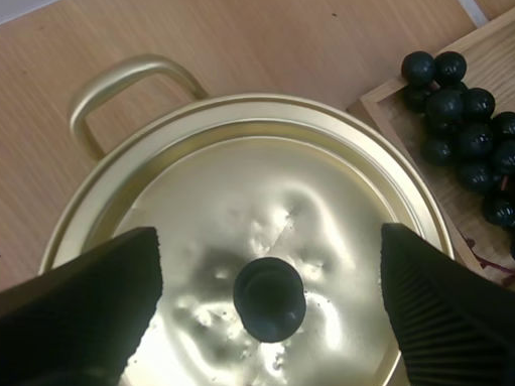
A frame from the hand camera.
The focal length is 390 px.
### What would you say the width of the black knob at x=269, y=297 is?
1.0 inches.

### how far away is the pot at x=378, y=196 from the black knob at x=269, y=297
2.9 inches.

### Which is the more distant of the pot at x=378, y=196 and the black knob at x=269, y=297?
The pot.

